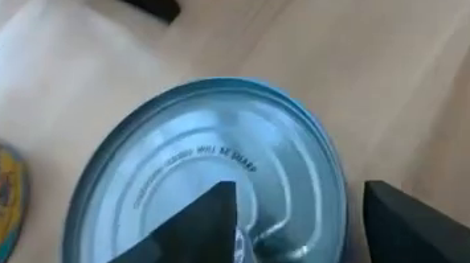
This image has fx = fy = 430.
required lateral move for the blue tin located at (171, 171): Left
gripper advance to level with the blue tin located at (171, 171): 2.1 cm
